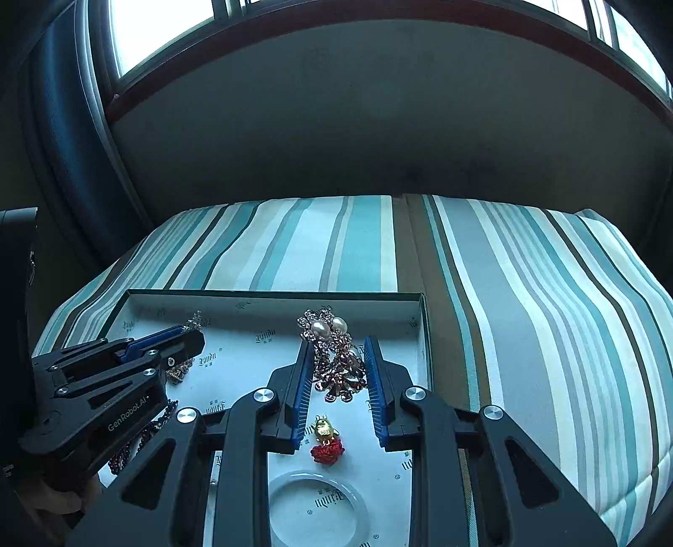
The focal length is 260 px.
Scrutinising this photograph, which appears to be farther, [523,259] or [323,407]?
[523,259]

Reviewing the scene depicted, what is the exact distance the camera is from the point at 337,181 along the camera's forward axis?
24.22 inches

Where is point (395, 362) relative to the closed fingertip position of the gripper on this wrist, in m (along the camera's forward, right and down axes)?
(0.051, 0.041, 0.023)

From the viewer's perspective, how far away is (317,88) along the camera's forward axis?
0.447 meters

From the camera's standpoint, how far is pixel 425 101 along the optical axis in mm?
432

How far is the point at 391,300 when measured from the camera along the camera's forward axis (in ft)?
0.606

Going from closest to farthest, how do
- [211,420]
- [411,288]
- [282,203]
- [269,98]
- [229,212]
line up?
[211,420] < [411,288] < [282,203] < [229,212] < [269,98]

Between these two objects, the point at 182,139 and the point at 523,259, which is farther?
the point at 182,139

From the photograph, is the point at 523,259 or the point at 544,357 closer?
the point at 544,357

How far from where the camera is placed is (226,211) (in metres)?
0.437

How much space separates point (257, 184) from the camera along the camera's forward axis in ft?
2.111

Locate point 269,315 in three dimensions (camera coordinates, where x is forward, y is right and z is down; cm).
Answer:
(21.6, -6.0, 2.9)

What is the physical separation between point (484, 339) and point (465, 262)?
4.34 inches

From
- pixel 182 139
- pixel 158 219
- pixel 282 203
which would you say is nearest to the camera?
pixel 282 203

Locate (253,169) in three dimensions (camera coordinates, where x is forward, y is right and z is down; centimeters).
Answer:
(61.2, -22.7, -29.9)

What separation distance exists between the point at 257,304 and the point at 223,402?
0.088 meters

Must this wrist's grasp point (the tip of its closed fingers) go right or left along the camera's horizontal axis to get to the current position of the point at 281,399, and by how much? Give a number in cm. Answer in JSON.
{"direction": "left", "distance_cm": 2.1}

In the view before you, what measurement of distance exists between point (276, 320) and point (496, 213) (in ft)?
1.096

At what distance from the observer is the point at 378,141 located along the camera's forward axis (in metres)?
0.522

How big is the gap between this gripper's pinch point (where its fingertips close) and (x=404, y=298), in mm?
74

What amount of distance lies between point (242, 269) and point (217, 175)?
1.676 ft

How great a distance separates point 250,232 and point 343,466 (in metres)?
0.315

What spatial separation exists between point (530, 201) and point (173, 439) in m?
0.801

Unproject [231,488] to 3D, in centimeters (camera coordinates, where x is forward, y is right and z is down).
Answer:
(4.1, -2.5, 4.7)

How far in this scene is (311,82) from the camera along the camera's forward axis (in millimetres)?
435

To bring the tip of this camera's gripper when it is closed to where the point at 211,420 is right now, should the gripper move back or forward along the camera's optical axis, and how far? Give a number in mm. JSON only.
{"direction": "back", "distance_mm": 60}

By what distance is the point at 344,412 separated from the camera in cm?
15.9
